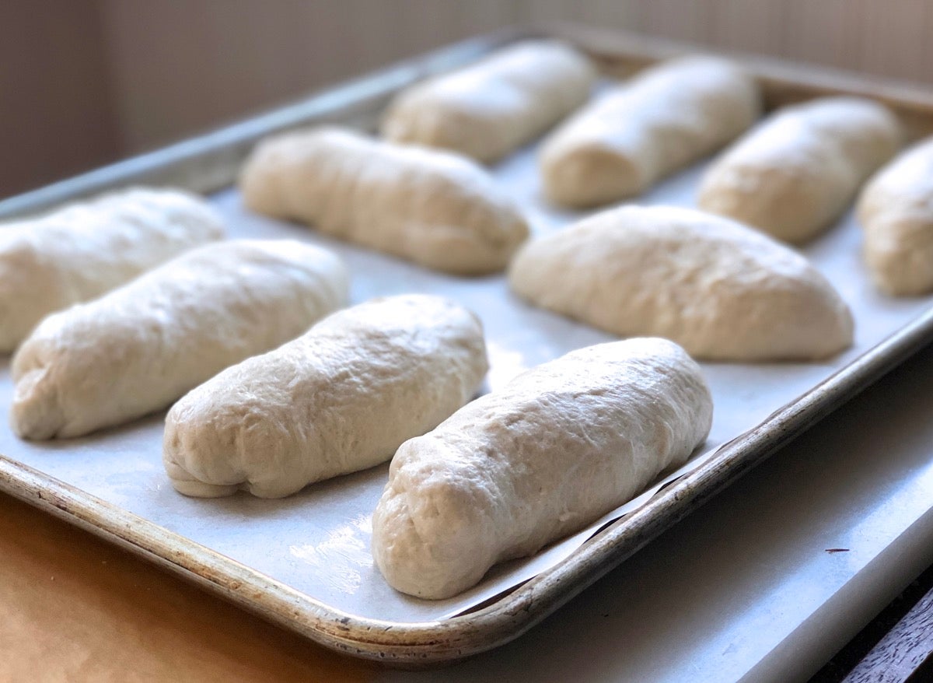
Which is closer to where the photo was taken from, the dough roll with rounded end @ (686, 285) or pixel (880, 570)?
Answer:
Pixel (880, 570).
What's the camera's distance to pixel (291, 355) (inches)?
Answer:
~21.5 in.
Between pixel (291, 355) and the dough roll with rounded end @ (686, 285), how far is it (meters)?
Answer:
~0.158 m.
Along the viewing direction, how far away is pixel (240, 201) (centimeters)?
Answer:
~76.2 cm.
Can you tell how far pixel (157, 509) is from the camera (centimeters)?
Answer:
~52.1 cm.
